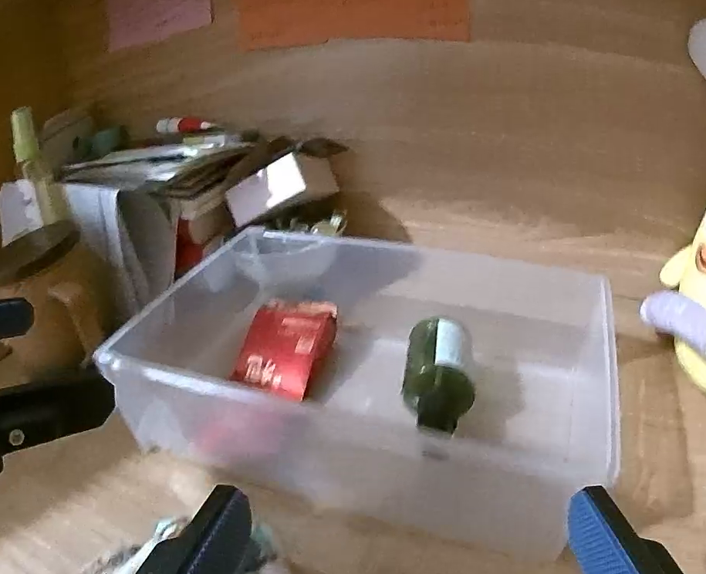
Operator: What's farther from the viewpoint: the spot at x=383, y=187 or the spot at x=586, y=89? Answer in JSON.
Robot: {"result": "spot at x=383, y=187"}
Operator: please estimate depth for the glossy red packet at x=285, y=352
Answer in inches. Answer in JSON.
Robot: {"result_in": 12.1}
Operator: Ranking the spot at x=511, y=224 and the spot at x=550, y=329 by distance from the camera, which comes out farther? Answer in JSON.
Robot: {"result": "spot at x=511, y=224"}
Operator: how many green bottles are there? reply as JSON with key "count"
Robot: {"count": 1}
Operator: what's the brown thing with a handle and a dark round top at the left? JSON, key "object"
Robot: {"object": "mug with a lid"}
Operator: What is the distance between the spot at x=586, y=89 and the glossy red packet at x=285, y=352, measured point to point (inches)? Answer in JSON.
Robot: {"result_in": 11.8}
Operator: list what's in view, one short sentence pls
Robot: A clear plastic bin holding a red packet and a green bottle, a brown mug with a lid, a pile of papers and odds and ends, part of a yellow toy, and paper notes on a wooden backing.
